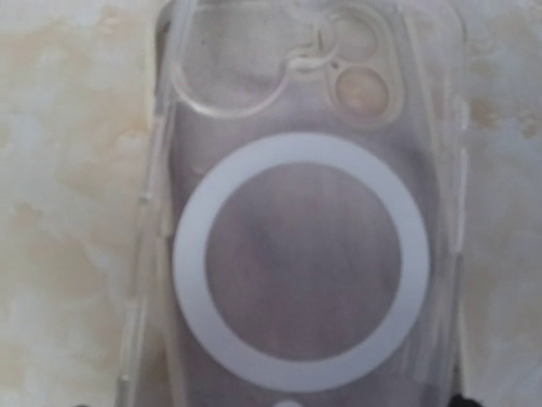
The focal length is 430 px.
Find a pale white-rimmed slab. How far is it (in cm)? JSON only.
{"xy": [258, 368], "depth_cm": 9.9}
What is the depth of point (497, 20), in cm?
13.5
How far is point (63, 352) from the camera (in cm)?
10.6
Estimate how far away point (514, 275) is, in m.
0.122
